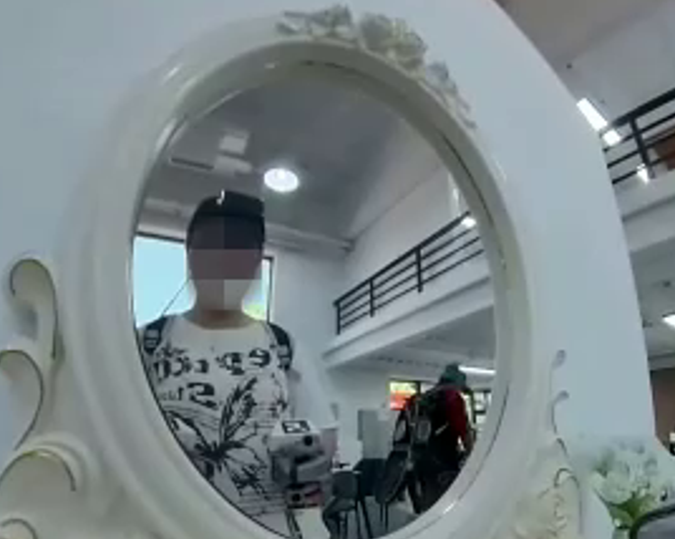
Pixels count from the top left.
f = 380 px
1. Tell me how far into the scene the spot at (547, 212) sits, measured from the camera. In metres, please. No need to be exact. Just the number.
0.63
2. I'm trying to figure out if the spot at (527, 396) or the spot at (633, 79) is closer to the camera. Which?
spot at (527, 396)
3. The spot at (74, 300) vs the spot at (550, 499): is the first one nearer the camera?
Yes
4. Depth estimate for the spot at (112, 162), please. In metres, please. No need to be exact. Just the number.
0.30
